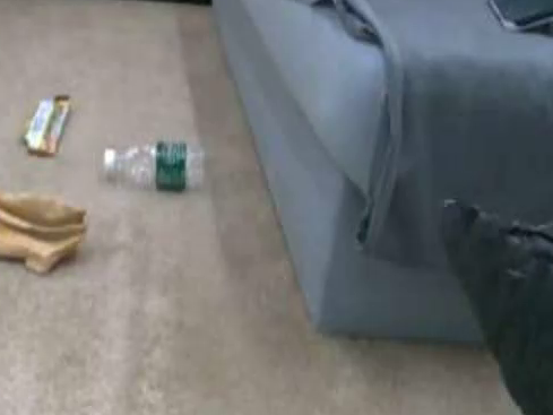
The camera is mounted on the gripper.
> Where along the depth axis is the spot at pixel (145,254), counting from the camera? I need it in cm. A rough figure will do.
About 82cm
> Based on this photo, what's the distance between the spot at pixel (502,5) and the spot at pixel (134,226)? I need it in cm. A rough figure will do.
About 57cm
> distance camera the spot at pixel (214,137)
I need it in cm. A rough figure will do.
About 117cm
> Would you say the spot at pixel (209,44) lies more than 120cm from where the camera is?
Yes
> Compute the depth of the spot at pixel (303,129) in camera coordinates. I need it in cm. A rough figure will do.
About 79cm
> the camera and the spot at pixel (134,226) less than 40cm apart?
No
